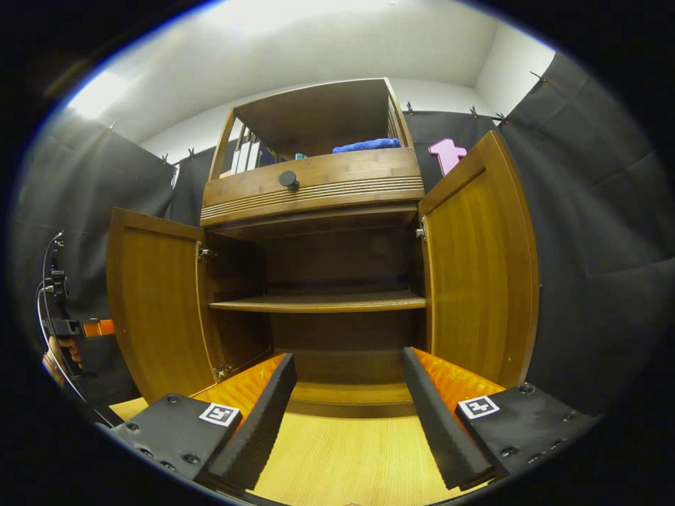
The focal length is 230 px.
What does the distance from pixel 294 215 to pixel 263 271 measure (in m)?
0.46

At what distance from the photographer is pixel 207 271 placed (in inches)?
21.25

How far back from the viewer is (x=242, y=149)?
0.64 meters

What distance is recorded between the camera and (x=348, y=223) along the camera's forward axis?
0.60 metres

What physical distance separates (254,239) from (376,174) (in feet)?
1.63

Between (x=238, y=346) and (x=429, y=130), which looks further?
(x=429, y=130)

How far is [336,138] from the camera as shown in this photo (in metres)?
0.89

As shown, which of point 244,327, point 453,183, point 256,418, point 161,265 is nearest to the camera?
point 256,418

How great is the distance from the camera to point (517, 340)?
145mm

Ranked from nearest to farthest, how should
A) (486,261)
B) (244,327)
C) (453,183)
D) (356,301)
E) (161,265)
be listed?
(486,261) → (453,183) → (161,265) → (356,301) → (244,327)

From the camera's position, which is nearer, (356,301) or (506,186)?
(506,186)

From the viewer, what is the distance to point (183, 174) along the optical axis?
3.408ft

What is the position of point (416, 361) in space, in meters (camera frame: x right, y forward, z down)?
(0.049, 0.118, 0.076)

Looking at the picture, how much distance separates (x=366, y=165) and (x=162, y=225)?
1.637ft

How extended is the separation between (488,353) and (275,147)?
43.77 inches

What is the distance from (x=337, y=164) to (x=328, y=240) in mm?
423

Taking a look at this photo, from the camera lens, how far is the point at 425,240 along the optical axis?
43.3 cm

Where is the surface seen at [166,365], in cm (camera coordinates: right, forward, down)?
(-38.7, 33.4, 28.1)

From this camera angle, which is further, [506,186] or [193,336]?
[193,336]

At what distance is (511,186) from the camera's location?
0.15 m

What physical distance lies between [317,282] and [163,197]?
1.02 meters

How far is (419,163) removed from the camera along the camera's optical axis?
916mm

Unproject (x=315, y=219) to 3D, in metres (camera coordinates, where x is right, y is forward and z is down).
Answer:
(-0.052, 0.519, -0.089)
